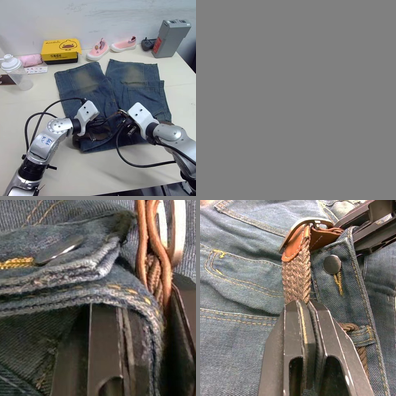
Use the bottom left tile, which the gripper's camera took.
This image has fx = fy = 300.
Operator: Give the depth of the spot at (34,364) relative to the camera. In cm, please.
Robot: 10.7 centimeters
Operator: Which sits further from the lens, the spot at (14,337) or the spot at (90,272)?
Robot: the spot at (14,337)
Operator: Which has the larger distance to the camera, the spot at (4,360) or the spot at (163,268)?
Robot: the spot at (4,360)
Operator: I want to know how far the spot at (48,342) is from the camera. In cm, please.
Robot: 10.6 centimeters
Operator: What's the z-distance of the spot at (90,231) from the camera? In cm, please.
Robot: 8.8 centimeters
